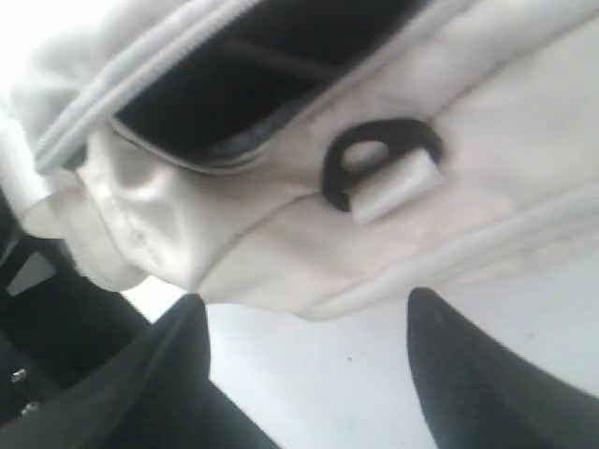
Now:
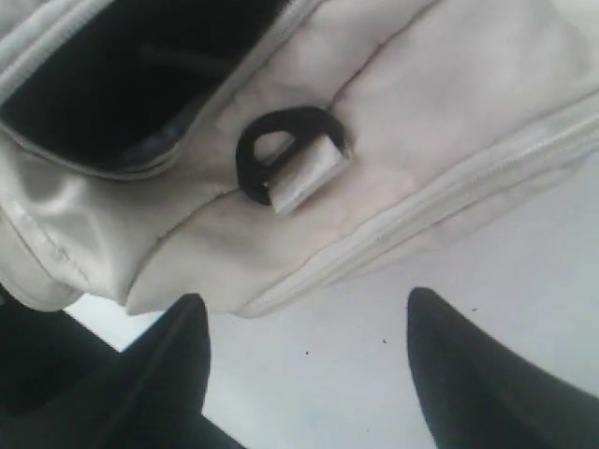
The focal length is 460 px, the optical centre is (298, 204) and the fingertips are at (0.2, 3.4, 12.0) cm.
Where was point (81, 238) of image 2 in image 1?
[163, 227]
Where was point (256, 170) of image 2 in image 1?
[342, 177]
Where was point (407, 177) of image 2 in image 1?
[503, 199]
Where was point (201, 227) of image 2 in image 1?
[279, 227]
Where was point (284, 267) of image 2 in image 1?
[357, 275]
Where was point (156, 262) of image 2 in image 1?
[232, 256]
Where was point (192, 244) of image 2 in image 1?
[268, 242]
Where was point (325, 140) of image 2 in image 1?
[421, 154]
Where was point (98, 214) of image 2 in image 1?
[183, 205]
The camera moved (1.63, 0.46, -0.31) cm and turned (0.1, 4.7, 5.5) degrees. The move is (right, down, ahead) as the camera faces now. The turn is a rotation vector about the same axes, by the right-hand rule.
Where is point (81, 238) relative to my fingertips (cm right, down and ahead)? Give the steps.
Match in image 1: (163, 227)
Lens distortion: small
Corrected for the turn = (163, 227) rotated by (-0.1, -4.7, -5.5) degrees = (124, 243)
Disparity in x = 124 - 81 = 43 px
Pixels from centre = 124 - 298 = -174 px
Depth = (focal length * move right - pixels from centre * move ahead) / disparity = (460 * 1.63 - (-174) * (-0.31)) / 43 = (749.8 - 53.94) / 43 = 695.86 / 43 = 16.2 cm
Right of the camera = (x - centre x) * depth / focal length = (81 - 298) * 16.2 / 460 = -7.6 cm
Down from the camera = (y - centre y) * depth / focal length = (238 - 204) * 16.2 / 460 = 1.2 cm
From the fingertips = (right, down, depth) - fingertips = (-7.6, 1.2, 16.2) - (0.2, 3.4, 12.0) = (-7.8, -2.2, 4.2) cm
Would the fingertips close on that exact spot? no
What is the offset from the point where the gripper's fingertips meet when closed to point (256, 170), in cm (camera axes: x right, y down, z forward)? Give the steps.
Match in image 1: (342, 177)
Lens distortion: small
Corrected for the turn = (342, 177) rotated by (-0.1, -4.7, -5.5) degrees = (301, 176)
Disparity in x = 301 - 256 = 45 px
Pixels from centre = 301 - 298 = 3 px
Depth = (focal length * move right - pixels from centre * move ahead) / disparity = (460 * 1.63 - 3 * (-0.31)) / 45 = (749.8 - (-0.93)) / 45 = 750.73 / 45 = 16.7 cm
Right of the camera = (x - centre x) * depth / focal length = (256 - 298) * 16.7 / 460 = -1.5 cm
Down from the camera = (y - centre y) * depth / focal length = (170 - 204) * 16.7 / 460 = -1.2 cm
From the fingertips = (right, down, depth) - fingertips = (-1.5, -1.2, 16.7) - (0.2, 3.4, 12.0) = (-1.7, -4.6, 4.7) cm
Would the fingertips close on that exact spot? no
